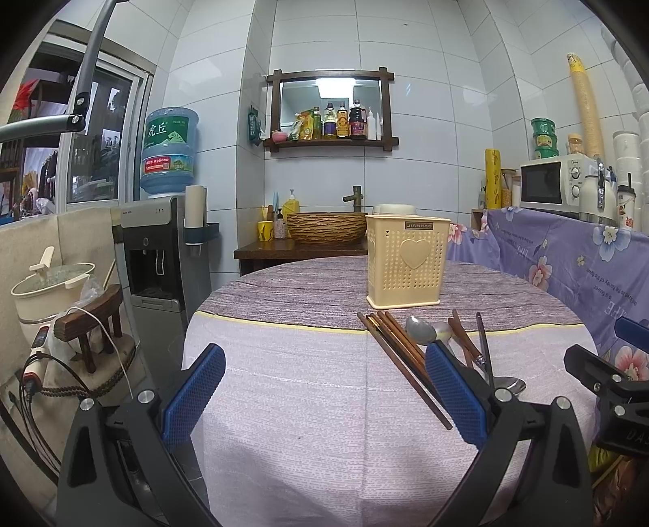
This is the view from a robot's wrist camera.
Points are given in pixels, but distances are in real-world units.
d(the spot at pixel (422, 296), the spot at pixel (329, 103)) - 1297 mm
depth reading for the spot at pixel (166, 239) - 819 mm
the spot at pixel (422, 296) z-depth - 422 mm
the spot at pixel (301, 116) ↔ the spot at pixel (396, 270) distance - 1245 mm
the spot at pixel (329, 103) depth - 1209 mm
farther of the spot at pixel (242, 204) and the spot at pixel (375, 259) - the spot at pixel (242, 204)
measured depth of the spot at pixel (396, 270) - 404 mm
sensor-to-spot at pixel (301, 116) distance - 1229 mm
